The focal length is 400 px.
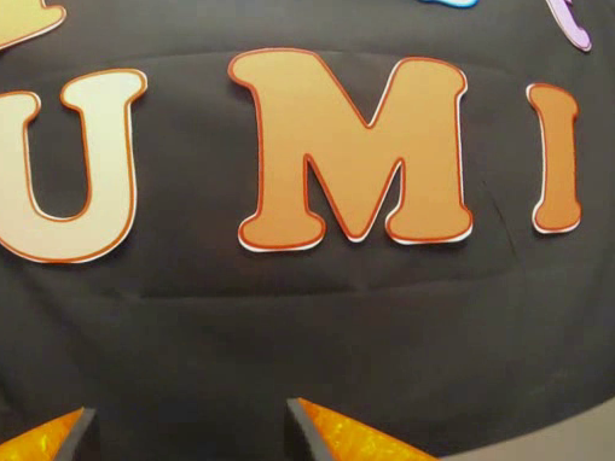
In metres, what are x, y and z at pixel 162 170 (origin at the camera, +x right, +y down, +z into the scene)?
(-0.210, -0.105, 0.553)

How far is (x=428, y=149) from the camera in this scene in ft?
2.034

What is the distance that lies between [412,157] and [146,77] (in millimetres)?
438

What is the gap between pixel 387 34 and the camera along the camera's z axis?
605mm

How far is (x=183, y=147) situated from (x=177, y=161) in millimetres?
25

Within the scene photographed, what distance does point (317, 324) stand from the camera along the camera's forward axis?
2.001ft

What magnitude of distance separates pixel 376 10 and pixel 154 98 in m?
0.434

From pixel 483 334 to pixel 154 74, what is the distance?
0.764m

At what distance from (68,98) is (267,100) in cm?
31.9

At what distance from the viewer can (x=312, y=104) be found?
58.0cm

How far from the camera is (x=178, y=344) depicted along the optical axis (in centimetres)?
57.8

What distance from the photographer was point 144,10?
1.747 ft

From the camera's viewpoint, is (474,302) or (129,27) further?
(474,302)

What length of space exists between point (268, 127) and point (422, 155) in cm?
25.0

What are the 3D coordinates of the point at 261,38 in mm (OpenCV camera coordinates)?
(-50, -355, 568)

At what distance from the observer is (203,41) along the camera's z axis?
1.812ft

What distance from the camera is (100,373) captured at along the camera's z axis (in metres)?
0.564

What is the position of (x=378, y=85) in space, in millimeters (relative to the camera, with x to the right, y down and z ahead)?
(130, -266, 602)

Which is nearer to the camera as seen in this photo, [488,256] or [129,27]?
[129,27]

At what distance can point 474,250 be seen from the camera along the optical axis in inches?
25.71
